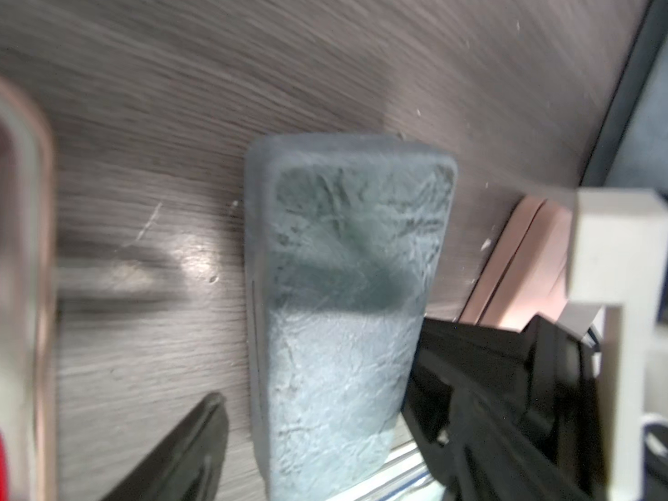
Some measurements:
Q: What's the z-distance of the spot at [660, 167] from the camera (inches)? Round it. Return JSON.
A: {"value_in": 9}
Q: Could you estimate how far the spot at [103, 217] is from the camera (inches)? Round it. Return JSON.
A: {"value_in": 4}
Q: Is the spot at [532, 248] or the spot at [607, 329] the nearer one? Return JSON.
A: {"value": "spot at [607, 329]"}
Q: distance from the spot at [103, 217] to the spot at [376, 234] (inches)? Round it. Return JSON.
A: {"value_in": 3}
